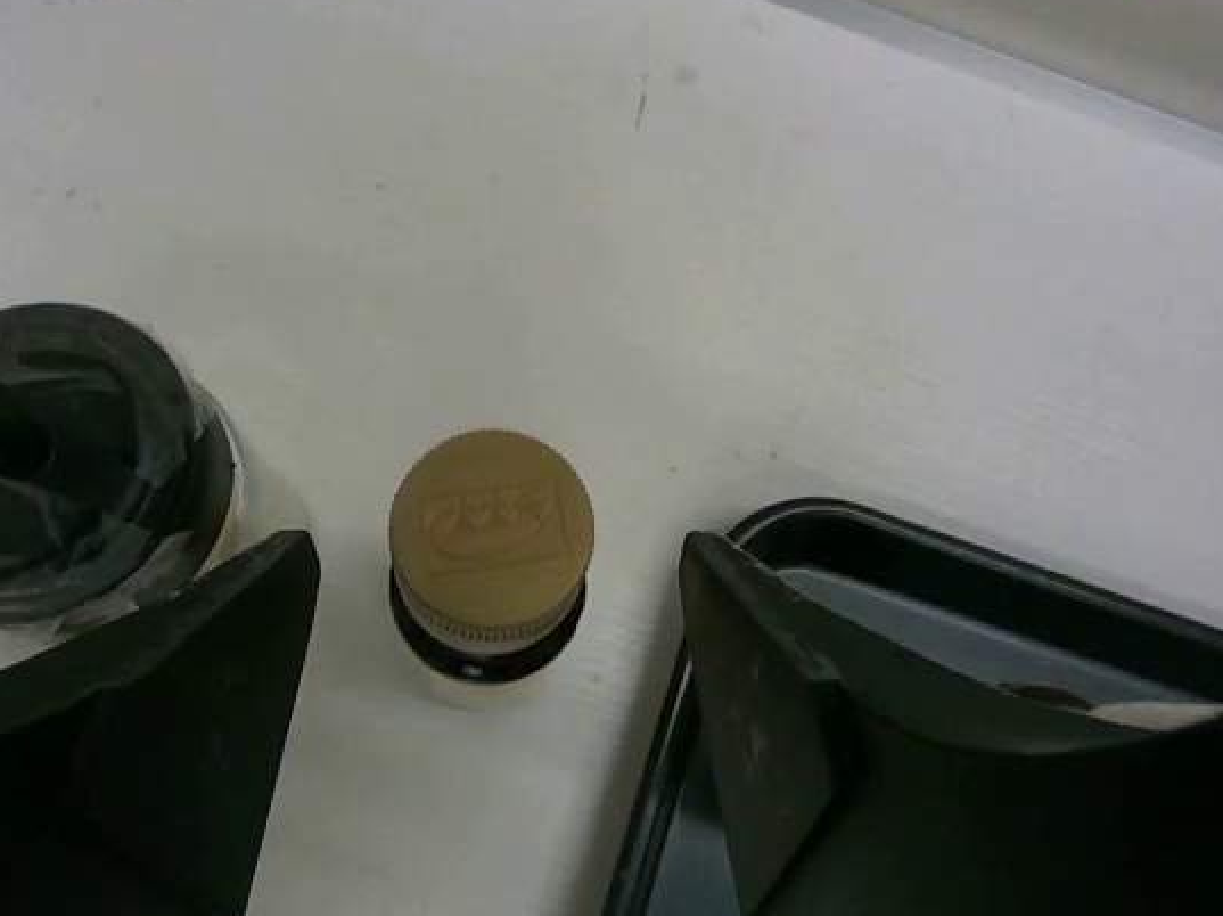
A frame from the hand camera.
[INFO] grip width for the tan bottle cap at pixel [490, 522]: 2.7 cm.
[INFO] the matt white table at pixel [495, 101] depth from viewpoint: 31.8 cm.
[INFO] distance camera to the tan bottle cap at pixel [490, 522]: 12.0 cm.
